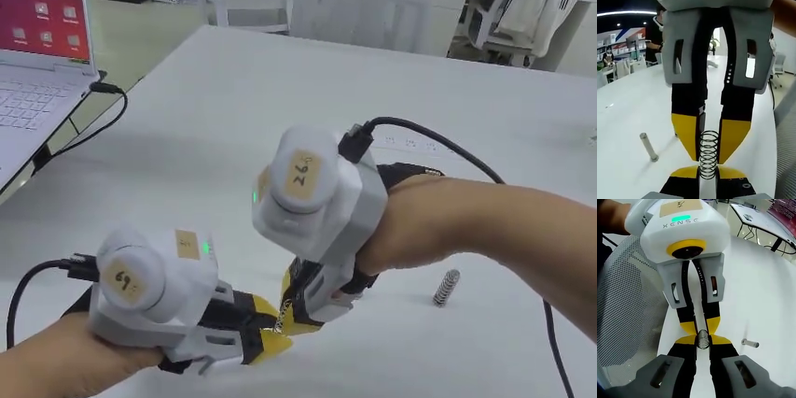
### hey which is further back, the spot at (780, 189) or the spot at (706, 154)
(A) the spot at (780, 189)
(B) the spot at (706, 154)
(A) the spot at (780, 189)

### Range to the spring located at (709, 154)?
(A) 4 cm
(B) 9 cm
(B) 9 cm

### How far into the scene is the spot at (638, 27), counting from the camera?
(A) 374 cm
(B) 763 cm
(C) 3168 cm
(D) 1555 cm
(A) 374 cm

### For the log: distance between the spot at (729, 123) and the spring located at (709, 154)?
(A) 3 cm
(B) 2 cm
(A) 3 cm

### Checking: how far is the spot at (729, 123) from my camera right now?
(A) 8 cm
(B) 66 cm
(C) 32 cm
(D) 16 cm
(A) 8 cm

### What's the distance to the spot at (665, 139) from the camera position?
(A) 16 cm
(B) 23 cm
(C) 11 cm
(B) 23 cm

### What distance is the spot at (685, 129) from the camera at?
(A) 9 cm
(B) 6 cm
(A) 9 cm

